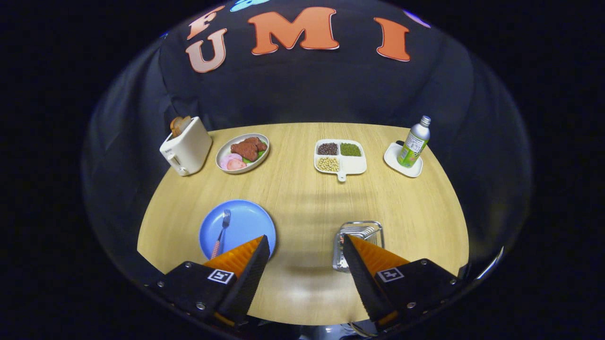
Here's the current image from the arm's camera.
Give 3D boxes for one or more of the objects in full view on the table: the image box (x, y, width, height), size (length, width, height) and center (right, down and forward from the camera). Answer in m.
1. white divided tray: [314, 139, 53, 43], [0.146, 0.136, 0.019], [0.110, -0.020, 0.431] m

